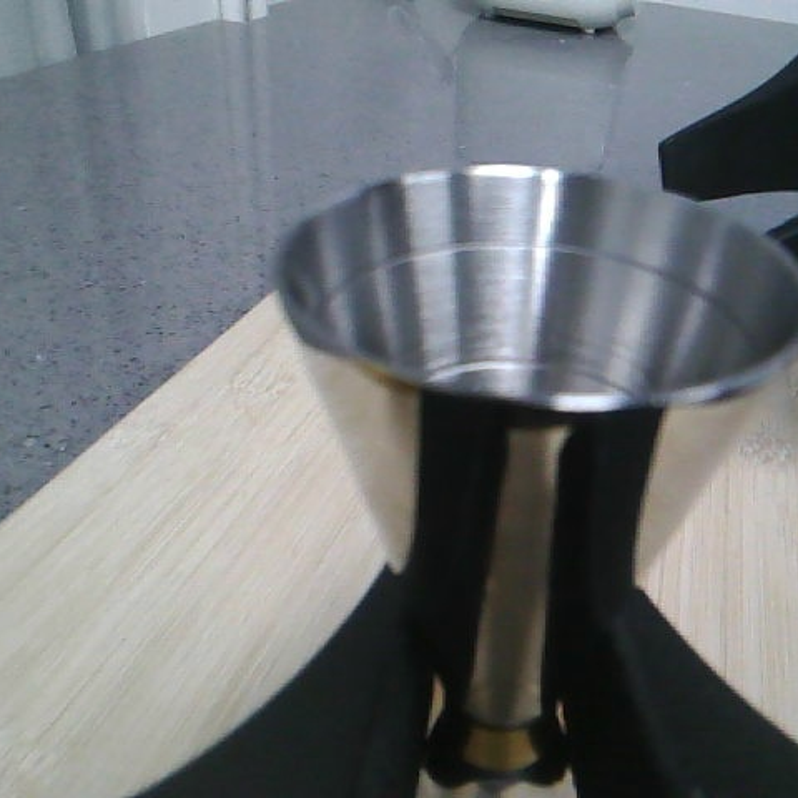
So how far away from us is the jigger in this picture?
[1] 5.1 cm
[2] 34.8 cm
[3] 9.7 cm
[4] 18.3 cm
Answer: 3
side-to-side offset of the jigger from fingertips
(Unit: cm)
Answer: Right 0.5 cm.
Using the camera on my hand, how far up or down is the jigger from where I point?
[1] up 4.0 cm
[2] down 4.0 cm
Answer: 1
